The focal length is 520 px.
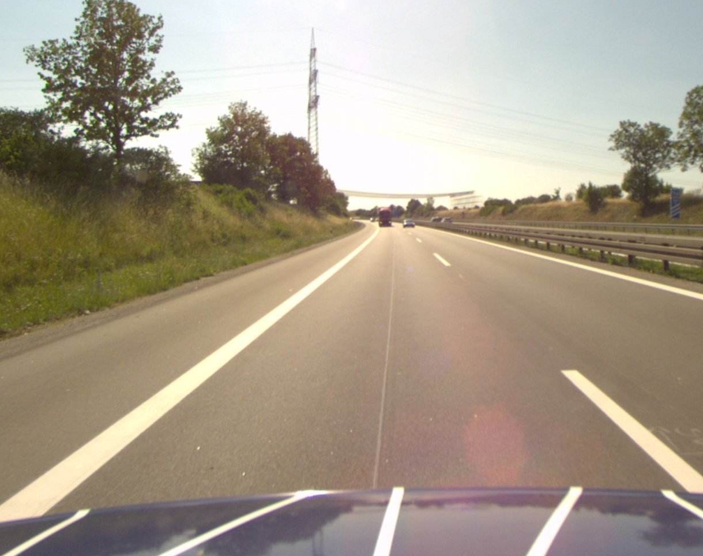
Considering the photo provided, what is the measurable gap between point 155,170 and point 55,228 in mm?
9445

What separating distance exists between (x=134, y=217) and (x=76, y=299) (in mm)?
9467

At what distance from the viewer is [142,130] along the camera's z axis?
25.9 m

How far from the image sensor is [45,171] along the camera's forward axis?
19.2 m

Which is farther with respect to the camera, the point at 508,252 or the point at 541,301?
the point at 508,252

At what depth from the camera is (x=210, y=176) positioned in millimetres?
47398

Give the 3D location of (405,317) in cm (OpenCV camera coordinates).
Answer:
(95, 64, 883)

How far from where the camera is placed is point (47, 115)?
22256 millimetres

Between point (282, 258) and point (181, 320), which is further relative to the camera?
point (282, 258)

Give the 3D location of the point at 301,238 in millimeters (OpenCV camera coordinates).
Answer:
(-3430, -2954, 38692)

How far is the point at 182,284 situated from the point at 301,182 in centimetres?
5877

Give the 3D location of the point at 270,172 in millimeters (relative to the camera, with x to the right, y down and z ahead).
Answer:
(-8893, -12066, 59970)

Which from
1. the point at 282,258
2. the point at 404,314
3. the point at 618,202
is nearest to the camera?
the point at 404,314

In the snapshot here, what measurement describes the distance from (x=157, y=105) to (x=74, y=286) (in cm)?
1635

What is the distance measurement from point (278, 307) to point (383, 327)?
10.1ft

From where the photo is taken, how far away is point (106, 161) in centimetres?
2278

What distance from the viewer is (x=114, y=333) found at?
898 cm

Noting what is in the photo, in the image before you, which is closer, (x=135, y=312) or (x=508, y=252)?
(x=135, y=312)

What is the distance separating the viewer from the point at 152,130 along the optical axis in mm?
27033

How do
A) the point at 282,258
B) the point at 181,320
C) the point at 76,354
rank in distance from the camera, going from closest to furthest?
1. the point at 76,354
2. the point at 181,320
3. the point at 282,258

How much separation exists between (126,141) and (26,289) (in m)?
15.9

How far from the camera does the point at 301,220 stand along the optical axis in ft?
170

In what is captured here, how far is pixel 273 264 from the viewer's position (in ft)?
71.9
